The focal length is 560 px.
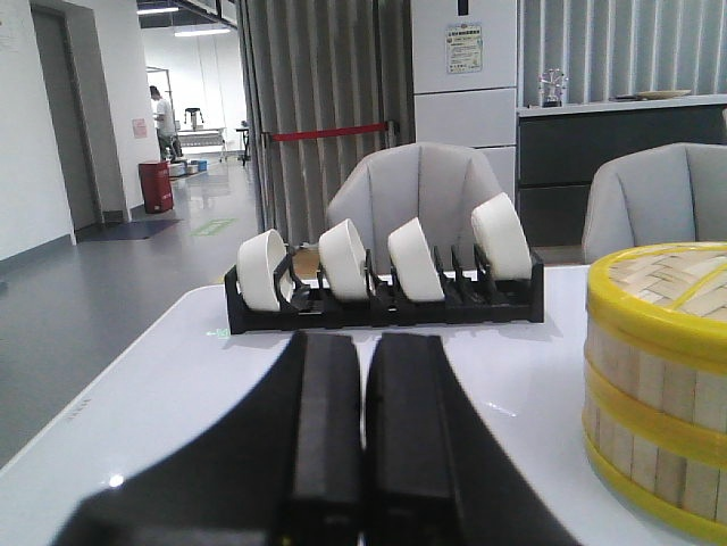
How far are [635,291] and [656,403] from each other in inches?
2.91

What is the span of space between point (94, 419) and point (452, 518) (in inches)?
22.53

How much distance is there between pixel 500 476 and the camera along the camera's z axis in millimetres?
77

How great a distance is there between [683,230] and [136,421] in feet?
3.247

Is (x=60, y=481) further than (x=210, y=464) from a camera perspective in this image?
Yes

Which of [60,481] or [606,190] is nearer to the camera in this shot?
[60,481]

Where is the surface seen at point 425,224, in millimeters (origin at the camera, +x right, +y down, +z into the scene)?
(171, -65, 1562)

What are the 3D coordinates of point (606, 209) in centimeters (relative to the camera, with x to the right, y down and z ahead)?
(44.4, -7.0, 102.9)

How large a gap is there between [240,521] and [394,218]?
1523 millimetres

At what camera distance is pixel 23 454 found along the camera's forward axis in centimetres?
49.8

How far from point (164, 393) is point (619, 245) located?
2.624 ft

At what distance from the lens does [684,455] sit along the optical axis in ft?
1.138

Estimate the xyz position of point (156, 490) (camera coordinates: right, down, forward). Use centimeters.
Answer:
(-2.5, 2.9, 6.7)

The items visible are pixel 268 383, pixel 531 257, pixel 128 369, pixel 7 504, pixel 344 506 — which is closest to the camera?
pixel 344 506

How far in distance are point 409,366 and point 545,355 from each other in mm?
557

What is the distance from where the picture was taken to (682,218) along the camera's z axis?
1063mm

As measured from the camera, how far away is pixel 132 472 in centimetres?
46.5

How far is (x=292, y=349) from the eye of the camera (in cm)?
10.9

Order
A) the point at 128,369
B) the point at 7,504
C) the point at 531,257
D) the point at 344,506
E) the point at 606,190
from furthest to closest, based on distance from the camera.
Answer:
the point at 606,190
the point at 531,257
the point at 128,369
the point at 7,504
the point at 344,506

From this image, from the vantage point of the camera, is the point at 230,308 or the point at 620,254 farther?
the point at 230,308

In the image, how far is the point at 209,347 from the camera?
0.700m

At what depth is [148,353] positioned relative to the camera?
2.285ft

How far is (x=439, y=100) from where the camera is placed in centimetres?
319.5
